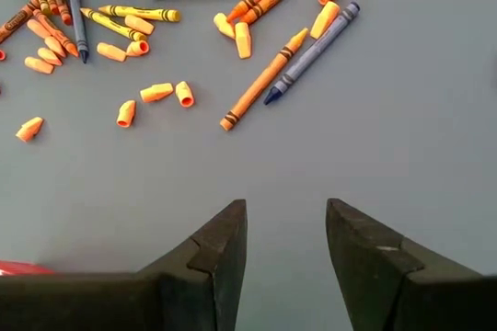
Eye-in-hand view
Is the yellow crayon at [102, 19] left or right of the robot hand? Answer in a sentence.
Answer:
From the hand's current position, the yellow crayon at [102, 19] is to the left.
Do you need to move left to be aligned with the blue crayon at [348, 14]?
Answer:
No.
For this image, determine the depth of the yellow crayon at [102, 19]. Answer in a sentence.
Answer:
From the lens, the yellow crayon at [102, 19] is about 27.7 cm away.
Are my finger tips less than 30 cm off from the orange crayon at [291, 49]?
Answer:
Yes.
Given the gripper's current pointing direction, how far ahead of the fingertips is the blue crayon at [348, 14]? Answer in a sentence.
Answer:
Along where the gripper points, the separation between its tips and the blue crayon at [348, 14] is 13.4 cm.
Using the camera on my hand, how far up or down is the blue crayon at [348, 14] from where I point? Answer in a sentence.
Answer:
In the eye-in-hand camera, the up/down gap between the gripper's aim and the blue crayon at [348, 14] is 8.1 cm up.
